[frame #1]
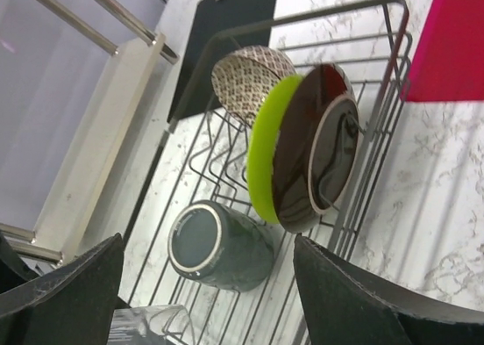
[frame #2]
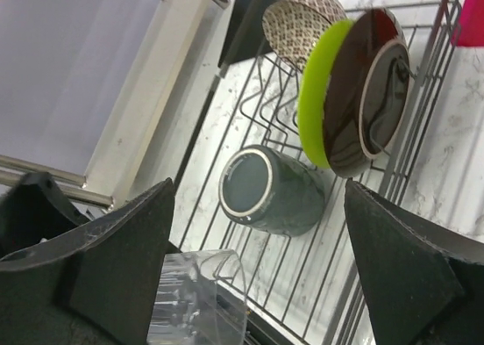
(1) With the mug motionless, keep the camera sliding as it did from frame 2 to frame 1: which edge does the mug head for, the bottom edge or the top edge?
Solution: the bottom edge
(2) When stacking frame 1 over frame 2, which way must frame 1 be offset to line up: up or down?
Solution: up
